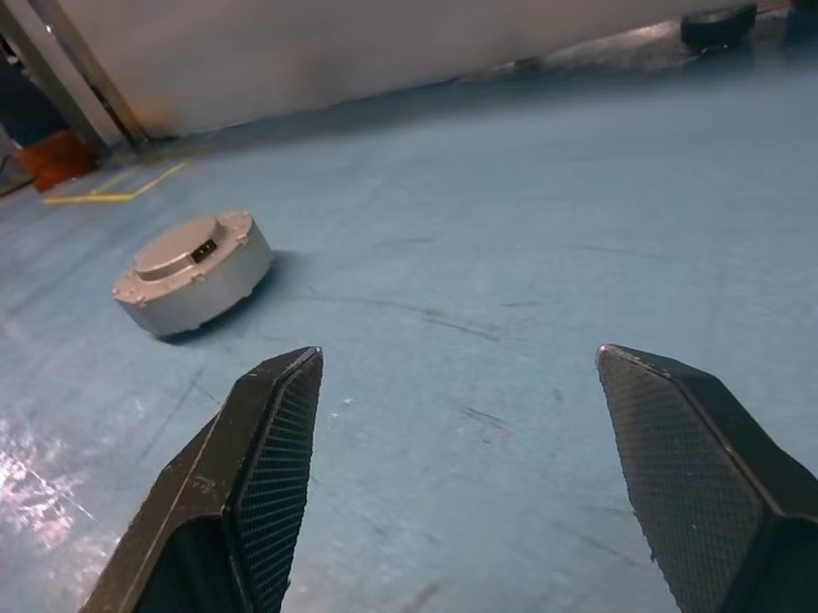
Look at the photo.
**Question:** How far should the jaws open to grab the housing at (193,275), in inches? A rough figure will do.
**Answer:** 4 in

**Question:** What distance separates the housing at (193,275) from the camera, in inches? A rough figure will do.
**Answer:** 11 in

